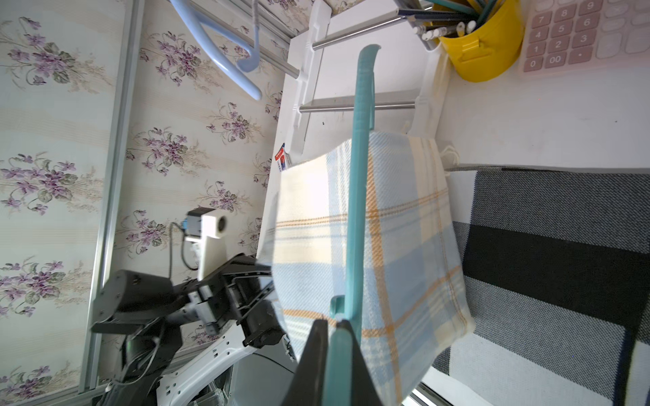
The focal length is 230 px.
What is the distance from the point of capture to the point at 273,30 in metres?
0.736

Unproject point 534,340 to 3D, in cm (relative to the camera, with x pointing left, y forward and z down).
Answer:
(-26.1, 28.6, 16.3)

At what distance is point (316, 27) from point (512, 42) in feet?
1.552

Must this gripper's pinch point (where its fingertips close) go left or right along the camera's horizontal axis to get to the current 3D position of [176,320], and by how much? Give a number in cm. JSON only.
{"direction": "left", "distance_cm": 21.9}

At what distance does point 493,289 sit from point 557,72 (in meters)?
0.280

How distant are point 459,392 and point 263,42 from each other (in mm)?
950

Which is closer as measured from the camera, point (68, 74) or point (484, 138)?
point (484, 138)

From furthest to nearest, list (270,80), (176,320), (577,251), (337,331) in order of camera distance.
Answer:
(270,80)
(176,320)
(577,251)
(337,331)

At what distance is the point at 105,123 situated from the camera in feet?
1.725

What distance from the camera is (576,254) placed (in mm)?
267

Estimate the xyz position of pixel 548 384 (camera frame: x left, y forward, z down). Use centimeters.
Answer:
(-26.6, 27.4, 20.6)

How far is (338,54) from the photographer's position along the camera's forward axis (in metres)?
0.588

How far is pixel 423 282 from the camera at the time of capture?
26.4 centimetres

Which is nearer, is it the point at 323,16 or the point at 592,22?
the point at 592,22

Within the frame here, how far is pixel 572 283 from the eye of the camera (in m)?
0.267

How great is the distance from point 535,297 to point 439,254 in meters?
0.127

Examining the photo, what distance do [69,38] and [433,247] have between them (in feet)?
2.570

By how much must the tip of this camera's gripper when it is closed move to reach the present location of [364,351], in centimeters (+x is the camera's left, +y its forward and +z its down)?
(-3.3, 11.5, 7.8)

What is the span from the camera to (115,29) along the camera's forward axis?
0.512m

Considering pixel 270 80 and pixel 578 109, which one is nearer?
pixel 578 109

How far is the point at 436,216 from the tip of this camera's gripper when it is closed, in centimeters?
25.2

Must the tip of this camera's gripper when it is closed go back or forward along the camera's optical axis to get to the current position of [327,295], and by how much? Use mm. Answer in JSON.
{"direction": "forward", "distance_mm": 137}

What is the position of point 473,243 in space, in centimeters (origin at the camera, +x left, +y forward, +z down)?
(-21.8, 34.1, 5.8)

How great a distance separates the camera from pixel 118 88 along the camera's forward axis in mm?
510

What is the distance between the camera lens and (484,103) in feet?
1.161

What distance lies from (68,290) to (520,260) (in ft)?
2.936

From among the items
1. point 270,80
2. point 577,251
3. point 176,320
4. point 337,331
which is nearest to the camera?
point 337,331
